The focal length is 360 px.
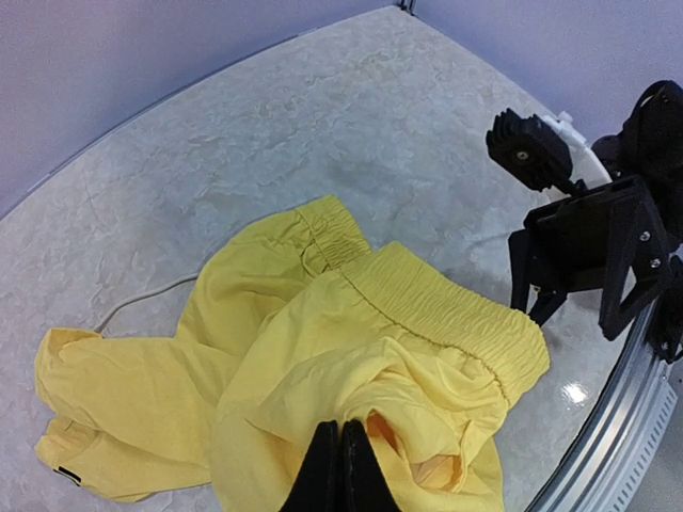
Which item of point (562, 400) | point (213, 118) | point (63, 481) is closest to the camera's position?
point (63, 481)

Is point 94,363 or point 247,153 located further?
point 247,153

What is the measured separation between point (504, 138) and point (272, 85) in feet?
1.338

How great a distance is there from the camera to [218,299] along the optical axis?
328mm

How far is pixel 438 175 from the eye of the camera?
44.8cm

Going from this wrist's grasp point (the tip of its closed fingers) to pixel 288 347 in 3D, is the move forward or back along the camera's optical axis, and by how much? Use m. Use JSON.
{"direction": "forward", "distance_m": 0.153}

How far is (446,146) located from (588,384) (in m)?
0.363

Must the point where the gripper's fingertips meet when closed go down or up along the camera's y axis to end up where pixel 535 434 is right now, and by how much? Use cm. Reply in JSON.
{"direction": "down", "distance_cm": 14.5}

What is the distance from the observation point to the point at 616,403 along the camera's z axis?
13.12 inches

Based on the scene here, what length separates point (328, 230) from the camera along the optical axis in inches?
14.53

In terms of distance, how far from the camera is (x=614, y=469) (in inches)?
11.63

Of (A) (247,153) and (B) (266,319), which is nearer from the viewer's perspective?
(B) (266,319)

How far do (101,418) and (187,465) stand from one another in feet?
0.281

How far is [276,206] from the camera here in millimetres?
407

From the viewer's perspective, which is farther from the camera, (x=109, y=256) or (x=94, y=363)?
(x=109, y=256)

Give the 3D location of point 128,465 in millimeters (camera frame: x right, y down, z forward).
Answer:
(-186, 189, 245)

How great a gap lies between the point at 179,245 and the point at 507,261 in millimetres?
379

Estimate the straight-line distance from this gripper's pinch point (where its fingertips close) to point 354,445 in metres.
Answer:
0.017

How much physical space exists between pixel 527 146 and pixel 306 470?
0.194 meters

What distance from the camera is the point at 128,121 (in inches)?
17.57

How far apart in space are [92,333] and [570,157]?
434 mm

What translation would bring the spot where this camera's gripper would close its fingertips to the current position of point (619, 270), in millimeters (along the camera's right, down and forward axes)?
(146, -42, 58)

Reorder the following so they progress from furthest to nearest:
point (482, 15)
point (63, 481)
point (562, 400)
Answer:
point (482, 15) → point (562, 400) → point (63, 481)

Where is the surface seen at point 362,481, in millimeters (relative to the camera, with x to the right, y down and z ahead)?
(5, 47, 64)

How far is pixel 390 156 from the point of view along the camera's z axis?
0.455 metres

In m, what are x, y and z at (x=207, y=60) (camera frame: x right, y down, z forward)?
(-0.206, -0.299, 0.490)

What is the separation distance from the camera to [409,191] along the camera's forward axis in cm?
43.3
